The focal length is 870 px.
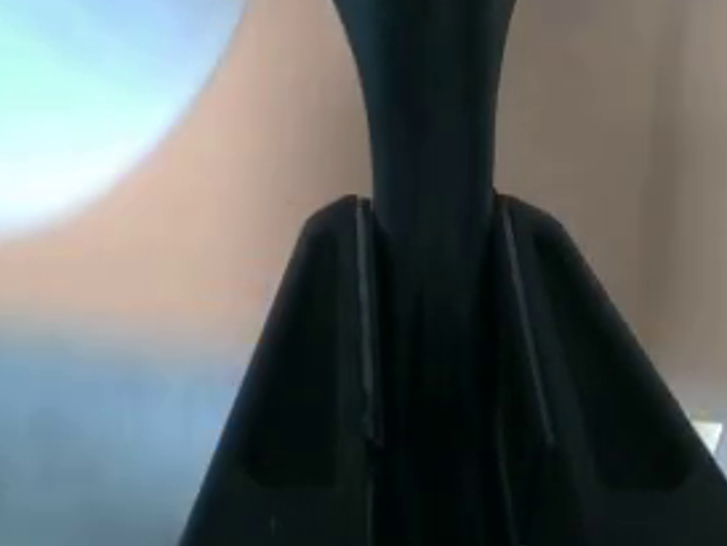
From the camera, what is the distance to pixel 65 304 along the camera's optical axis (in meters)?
0.275

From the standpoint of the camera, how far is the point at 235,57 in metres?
0.264

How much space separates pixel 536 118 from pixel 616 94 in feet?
0.076

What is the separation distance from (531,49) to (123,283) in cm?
14.3

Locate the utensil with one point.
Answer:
(707, 438)

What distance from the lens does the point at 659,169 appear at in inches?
9.30

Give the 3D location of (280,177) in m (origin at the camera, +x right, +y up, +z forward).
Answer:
(-0.025, 0.029, 0.264)

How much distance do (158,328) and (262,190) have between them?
0.172 ft

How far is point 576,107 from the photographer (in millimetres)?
247

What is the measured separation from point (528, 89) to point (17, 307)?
0.573ft

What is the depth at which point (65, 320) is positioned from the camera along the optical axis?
27.4 centimetres

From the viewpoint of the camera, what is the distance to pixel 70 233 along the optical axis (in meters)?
0.278

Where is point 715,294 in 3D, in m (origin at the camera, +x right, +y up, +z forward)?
(0.091, -0.005, 0.224)

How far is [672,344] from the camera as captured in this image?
0.226 m

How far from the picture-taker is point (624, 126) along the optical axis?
0.795 ft
